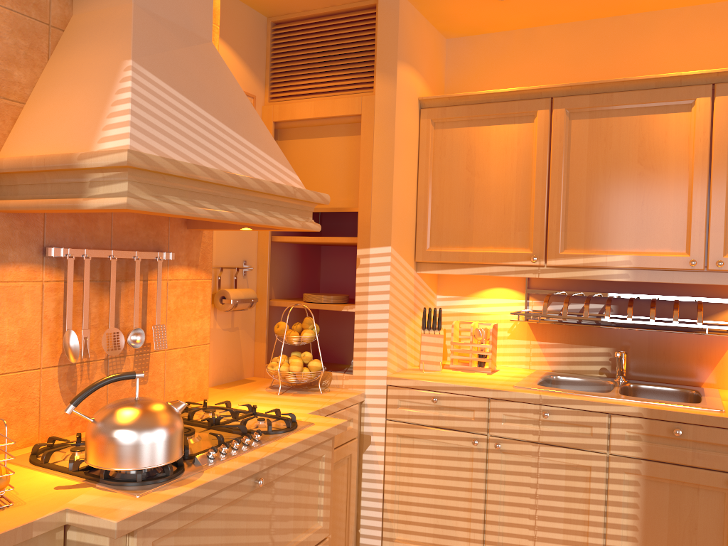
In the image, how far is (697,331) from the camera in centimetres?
250

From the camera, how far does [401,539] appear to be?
269 centimetres

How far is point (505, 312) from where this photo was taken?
3.09 metres

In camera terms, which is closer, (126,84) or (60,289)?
(126,84)

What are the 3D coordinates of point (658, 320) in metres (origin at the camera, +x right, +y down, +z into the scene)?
(1.30, 0.21, 2.78)

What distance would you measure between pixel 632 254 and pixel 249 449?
1672 mm

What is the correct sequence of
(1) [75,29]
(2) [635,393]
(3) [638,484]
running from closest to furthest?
(1) [75,29]
(3) [638,484]
(2) [635,393]

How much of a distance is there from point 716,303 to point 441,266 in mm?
1177

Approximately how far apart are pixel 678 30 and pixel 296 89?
1.79 metres

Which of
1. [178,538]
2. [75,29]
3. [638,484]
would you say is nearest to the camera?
[178,538]

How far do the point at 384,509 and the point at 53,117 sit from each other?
1992mm

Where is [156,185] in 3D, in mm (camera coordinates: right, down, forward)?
(-507, -214, 1537)

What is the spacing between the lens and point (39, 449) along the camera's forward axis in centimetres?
175

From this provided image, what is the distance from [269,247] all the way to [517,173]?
3.90 feet

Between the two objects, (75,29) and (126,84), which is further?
(75,29)

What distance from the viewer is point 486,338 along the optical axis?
293cm

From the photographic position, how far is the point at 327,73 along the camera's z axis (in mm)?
2895

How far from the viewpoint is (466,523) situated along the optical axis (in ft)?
8.42

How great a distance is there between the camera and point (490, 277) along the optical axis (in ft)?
10.2

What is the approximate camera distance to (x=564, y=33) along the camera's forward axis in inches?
117

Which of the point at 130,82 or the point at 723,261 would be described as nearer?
the point at 130,82

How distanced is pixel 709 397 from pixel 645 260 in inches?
22.7

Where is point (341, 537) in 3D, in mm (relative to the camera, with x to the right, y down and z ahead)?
(-94, 1106, 2633)
